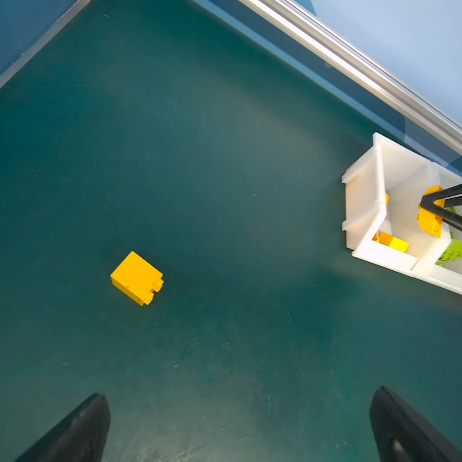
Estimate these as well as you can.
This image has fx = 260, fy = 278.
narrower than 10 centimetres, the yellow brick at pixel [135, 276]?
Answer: yes
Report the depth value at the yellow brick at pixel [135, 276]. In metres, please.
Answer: Estimated at 0.251 metres.
